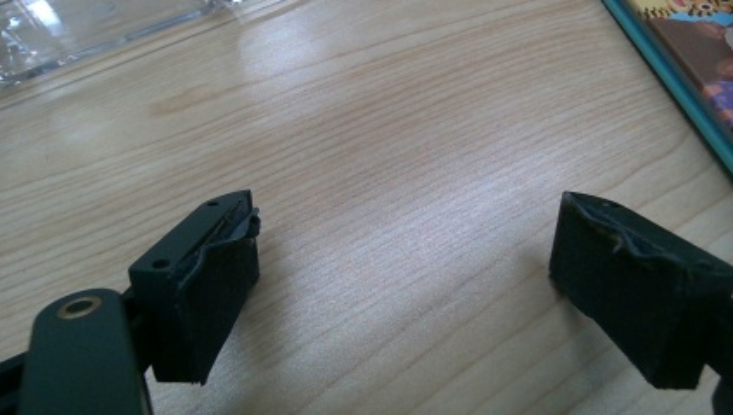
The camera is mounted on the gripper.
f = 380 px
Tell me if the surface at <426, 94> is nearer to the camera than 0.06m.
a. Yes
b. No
b.
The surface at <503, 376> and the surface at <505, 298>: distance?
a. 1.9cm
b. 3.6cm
a.
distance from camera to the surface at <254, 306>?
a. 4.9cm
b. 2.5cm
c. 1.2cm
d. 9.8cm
d.
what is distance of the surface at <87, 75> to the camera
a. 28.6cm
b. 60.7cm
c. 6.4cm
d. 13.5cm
d.
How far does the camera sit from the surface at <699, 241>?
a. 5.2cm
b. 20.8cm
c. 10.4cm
c.
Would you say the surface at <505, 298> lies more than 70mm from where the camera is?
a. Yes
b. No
a.
